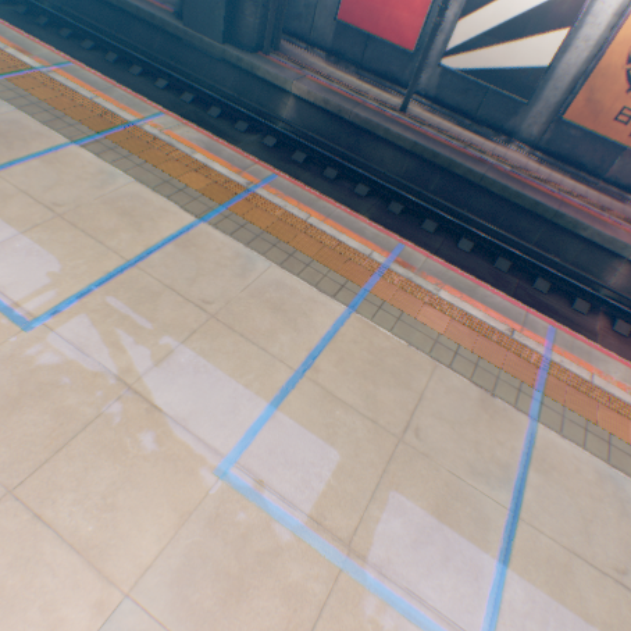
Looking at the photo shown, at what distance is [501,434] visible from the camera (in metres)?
6.12

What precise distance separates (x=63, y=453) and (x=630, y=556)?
6497 millimetres

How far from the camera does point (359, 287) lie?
743 centimetres

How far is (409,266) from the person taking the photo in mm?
8178

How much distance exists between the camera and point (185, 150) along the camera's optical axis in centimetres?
885

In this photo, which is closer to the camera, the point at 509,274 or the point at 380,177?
the point at 509,274

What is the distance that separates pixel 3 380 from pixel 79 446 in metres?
1.22

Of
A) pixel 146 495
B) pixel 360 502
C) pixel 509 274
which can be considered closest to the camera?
pixel 146 495

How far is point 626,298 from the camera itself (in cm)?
1124

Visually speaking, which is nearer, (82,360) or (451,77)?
(82,360)

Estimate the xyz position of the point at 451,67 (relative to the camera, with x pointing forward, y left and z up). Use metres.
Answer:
(12.43, -3.80, 7.00)

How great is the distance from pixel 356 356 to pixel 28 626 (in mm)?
4455

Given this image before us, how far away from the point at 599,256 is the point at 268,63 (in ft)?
35.1

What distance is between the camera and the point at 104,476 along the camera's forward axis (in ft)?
14.7

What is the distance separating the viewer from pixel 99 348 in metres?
5.41

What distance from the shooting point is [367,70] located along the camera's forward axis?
46.6 ft

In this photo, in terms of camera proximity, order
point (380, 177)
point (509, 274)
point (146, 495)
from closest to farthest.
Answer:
point (146, 495) < point (509, 274) < point (380, 177)

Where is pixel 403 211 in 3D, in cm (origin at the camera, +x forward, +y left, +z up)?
(1177, -232, 276)

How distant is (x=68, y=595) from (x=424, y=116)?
13821 millimetres

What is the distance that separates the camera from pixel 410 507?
16.8 ft

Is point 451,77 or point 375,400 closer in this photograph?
point 375,400

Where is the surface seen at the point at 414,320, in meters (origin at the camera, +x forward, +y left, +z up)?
(7.23, -1.59, -0.07)

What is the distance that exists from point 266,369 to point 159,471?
1.81 m
